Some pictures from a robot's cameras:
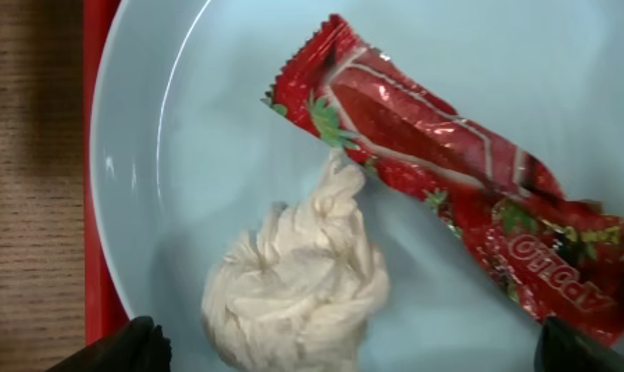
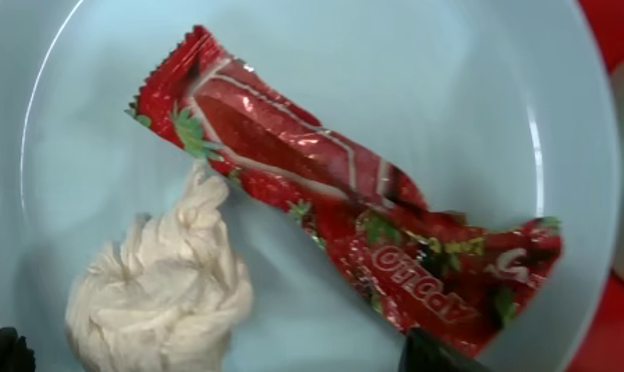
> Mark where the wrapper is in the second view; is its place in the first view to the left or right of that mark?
right
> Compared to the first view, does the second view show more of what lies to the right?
yes
